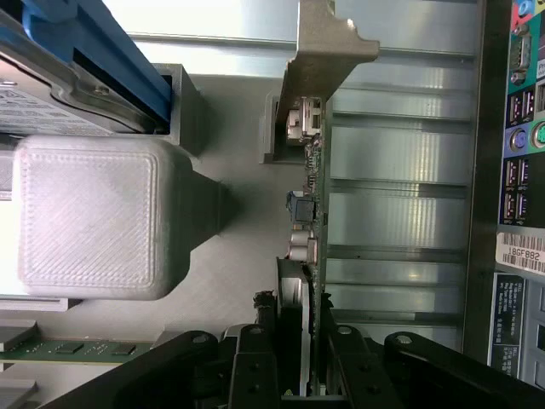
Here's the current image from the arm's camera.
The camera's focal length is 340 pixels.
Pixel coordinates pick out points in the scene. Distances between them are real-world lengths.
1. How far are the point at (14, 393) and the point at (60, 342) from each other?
Straight line: 37mm.
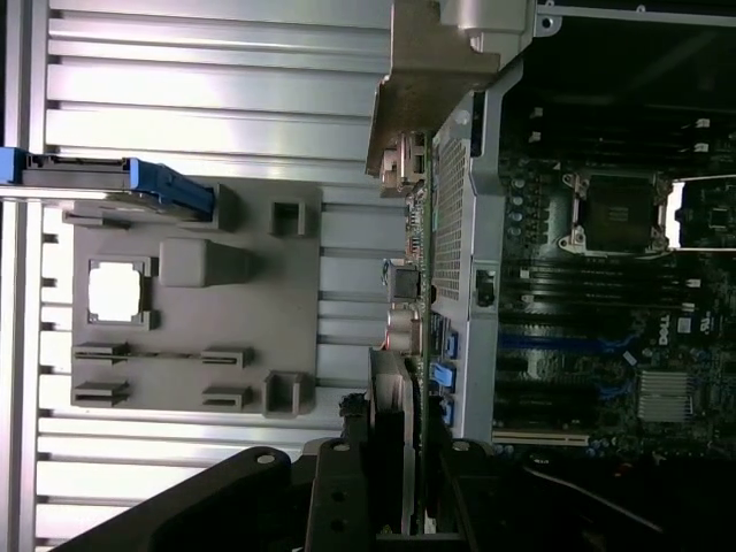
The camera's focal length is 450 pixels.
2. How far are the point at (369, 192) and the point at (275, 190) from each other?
Straight line: 84mm.
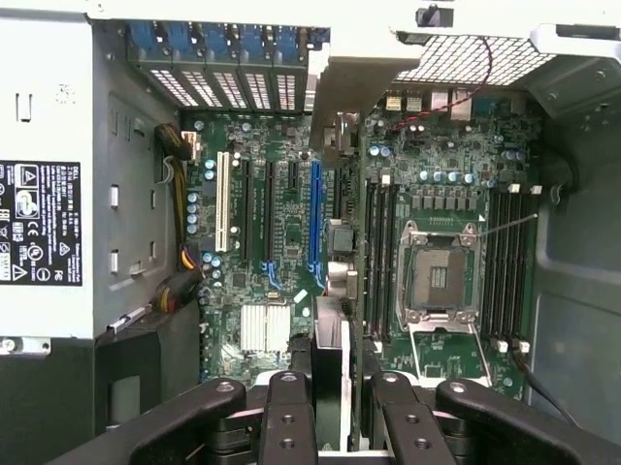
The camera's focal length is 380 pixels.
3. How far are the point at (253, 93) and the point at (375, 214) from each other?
Straight line: 147mm.
